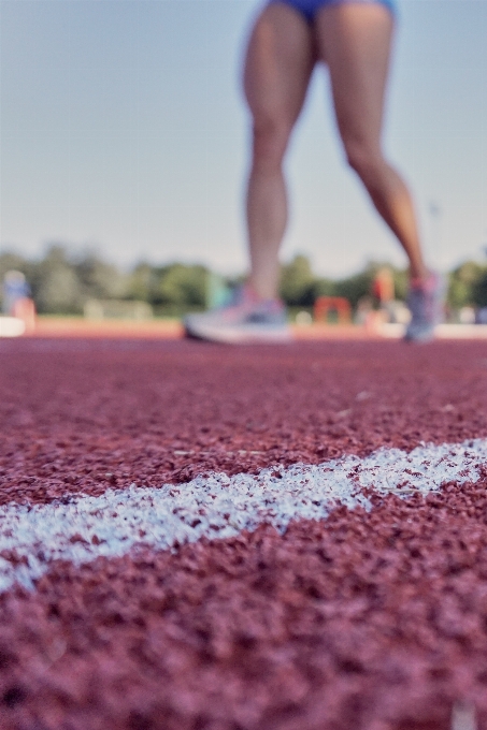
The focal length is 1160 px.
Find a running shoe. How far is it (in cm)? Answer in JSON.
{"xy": [241, 321], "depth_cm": 283.4}
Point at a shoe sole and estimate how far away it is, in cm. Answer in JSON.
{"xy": [240, 335], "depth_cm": 279.0}
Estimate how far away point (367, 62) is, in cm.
255.4
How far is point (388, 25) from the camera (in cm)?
257.5
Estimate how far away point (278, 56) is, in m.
2.685
